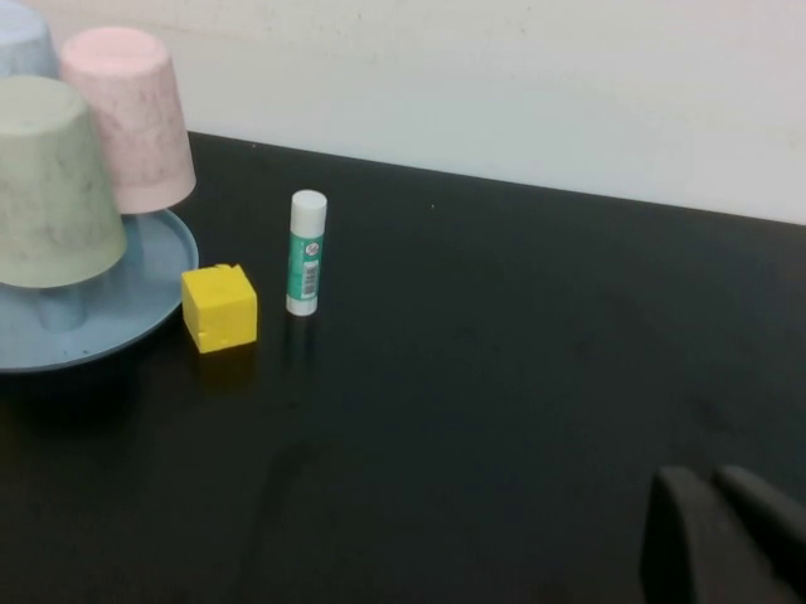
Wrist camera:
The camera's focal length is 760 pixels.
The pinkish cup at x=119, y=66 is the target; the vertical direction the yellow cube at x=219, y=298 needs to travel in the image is up.
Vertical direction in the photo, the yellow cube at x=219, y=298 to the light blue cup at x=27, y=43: up.
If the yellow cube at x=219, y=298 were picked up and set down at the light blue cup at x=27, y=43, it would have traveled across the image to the left.
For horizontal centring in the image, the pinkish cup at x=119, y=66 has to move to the right.
